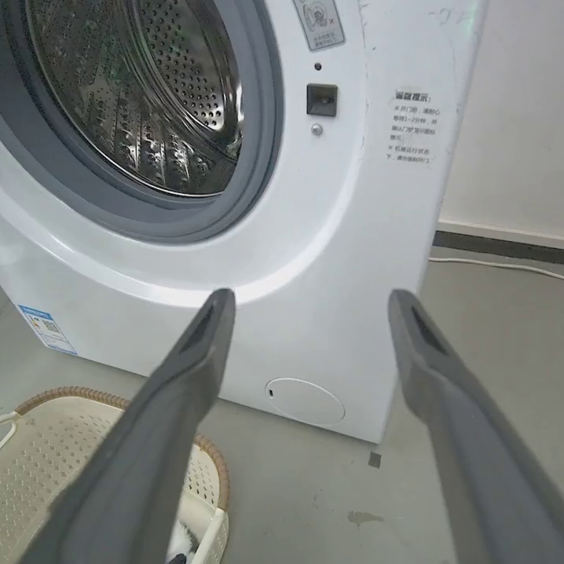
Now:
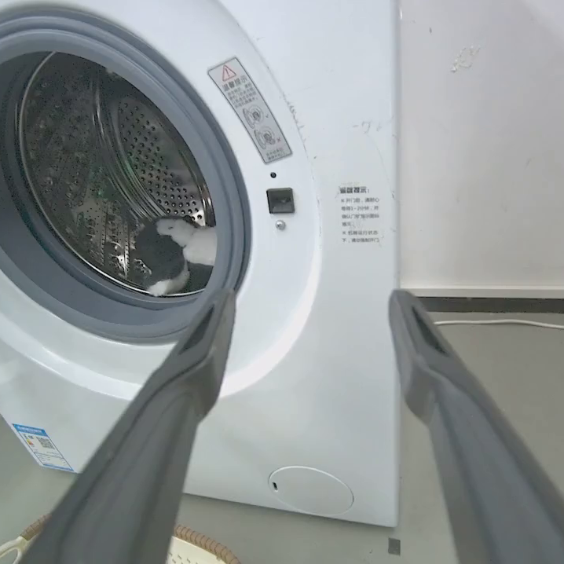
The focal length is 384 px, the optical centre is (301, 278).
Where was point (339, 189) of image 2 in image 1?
[395, 94]
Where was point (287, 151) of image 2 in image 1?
[340, 38]
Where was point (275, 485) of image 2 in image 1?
[271, 392]
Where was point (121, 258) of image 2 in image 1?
[132, 149]
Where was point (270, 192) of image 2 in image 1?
[311, 88]
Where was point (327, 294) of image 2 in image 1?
[357, 215]
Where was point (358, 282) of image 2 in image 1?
[394, 206]
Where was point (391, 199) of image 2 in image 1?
[454, 114]
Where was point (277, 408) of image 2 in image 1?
[285, 324]
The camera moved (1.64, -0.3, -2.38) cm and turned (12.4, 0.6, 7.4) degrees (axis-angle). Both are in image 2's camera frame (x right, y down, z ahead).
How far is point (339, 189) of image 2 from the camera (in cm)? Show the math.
Match in image 1: (395, 94)
Lens distortion: small
Without the rotation = (395, 94) rotated by (-12.4, -0.6, -7.4) degrees = (366, 179)
Disparity in x = 366 - 339 = 27 px
Pixels from centre = 366 - 301 = 65 px
Depth = (focal length · move right - pixels from centre · move ahead) / disparity = (384 · 1.64 - 65 · (-2.38)) / 27 = (629.76 - (-154.7)) / 27 = 784.46 / 27 = 29.1 cm
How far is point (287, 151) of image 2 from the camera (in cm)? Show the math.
Match in image 1: (340, 38)
Lens distortion: small
Without the rotation = (340, 38) rotated by (-12.4, -0.6, -7.4) degrees = (309, 139)
Disparity in x = 309 - 287 = 22 px
Pixels from centre = 309 - 301 = 8 px
Depth = (focal length · move right - pixels from centre · move ahead) / disparity = (384 · 1.64 - 8 · (-2.38)) / 22 = (629.76 - (-19.04)) / 22 = 648.8 / 22 = 29.5 cm
